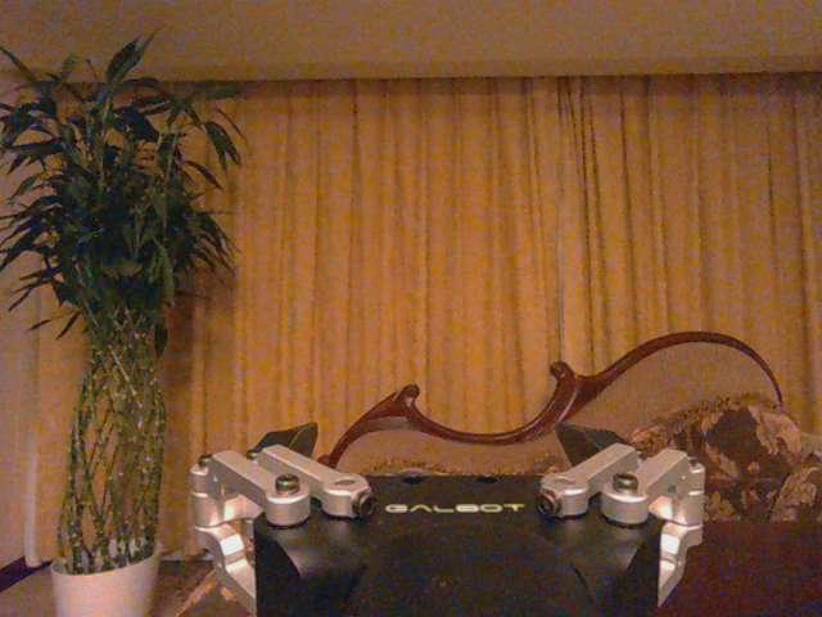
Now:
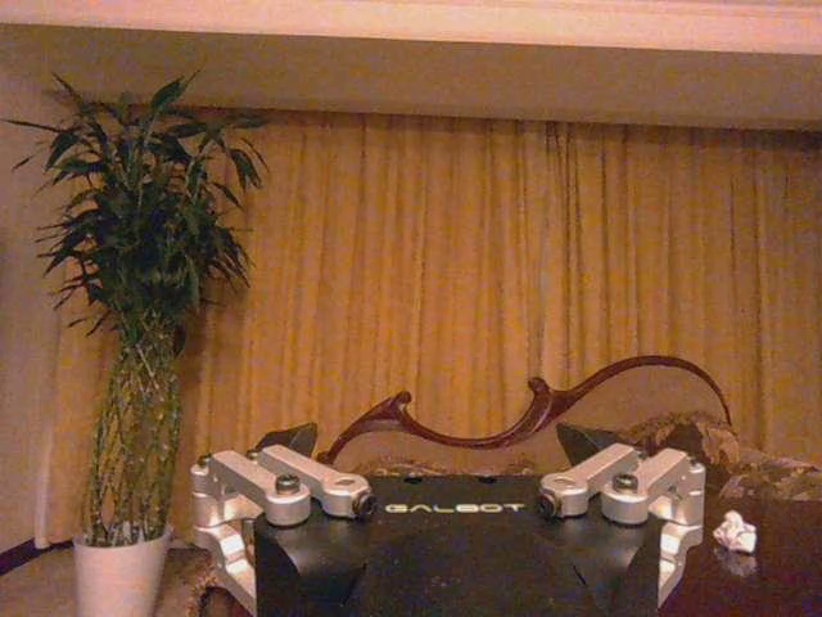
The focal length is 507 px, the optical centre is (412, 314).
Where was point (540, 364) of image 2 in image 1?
[562, 347]
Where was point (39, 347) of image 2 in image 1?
[15, 353]
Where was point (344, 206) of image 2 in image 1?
[338, 183]
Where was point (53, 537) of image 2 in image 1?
[43, 556]
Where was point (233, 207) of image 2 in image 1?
[211, 188]
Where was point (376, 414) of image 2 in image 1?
[383, 410]
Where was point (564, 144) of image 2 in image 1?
[578, 102]
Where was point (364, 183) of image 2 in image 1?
[358, 157]
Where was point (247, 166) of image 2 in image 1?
[225, 142]
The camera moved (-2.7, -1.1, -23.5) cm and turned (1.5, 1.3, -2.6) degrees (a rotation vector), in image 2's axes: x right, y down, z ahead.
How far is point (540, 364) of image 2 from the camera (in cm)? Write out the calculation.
In image 1: (562, 347)
Lens distortion: small
Corrected for the turn = (562, 347) rotated by (-1.5, -1.3, 2.6) degrees = (548, 367)
Shift in x = 548 − 540 = 8 px, too small to triangulate
Estimated depth ≈ 263.6 cm
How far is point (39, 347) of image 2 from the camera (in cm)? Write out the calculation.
In image 1: (15, 353)
Lens distortion: small
Corrected for the turn = (15, 353) rotated by (-1.5, -1.3, 2.6) degrees = (-6, 349)
Shift in x = -6 − 39 = -45 px
Pixels from centre = -6 − 412 = -418 px
Depth = (focal length × move right − pixels from centre × move ahead) ÷ shift = (507 × (-2.7) − (-418) × (-23.5)) ÷ (-45) = (-1368.9 − 9823) ÷ (-45) = -11191.9 ÷ (-45) = 248.7 cm
